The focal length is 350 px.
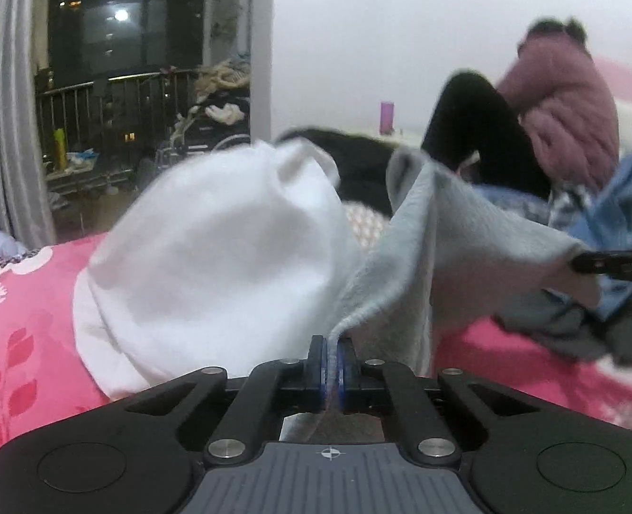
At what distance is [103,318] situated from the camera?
358mm

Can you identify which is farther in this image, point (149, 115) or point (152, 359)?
point (149, 115)

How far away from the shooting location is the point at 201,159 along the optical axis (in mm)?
363

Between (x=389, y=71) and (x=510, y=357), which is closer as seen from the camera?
(x=510, y=357)

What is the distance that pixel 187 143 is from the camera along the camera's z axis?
1.935m

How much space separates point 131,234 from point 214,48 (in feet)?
9.818

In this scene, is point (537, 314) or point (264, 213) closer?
point (264, 213)

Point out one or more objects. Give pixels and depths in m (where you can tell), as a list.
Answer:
- light grey garment (448,244)
- mauve jacket (567,101): 0.663 m
- pink bed (14,328)

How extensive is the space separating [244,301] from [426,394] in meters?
0.218

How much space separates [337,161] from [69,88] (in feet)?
9.949

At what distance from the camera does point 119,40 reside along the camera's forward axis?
2295 mm

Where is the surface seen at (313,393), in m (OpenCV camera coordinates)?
(-0.001, 0.039, 0.096)

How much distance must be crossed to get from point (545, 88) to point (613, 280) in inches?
25.39

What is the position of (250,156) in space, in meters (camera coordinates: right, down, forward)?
(-0.065, -0.099, 0.340)

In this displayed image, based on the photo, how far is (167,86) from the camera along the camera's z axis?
8.696ft

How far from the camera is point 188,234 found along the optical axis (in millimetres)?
308

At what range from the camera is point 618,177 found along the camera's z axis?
1.194 ft

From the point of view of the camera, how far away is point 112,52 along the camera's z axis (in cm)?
230.9
